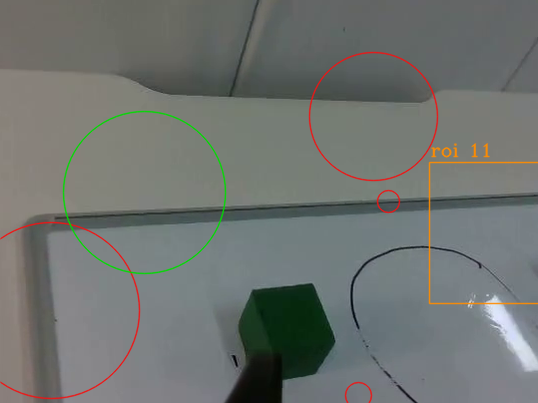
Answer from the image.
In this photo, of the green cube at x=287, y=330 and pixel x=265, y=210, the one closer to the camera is the green cube at x=287, y=330.
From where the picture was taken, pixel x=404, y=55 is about 30in away.
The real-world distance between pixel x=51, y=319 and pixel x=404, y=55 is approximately 21in.
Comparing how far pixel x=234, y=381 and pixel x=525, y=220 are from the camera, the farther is pixel x=525, y=220.
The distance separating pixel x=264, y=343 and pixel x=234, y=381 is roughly 2in.
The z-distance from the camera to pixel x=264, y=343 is 16in.
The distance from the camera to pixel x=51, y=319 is 17in.
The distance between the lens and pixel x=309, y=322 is 17in.
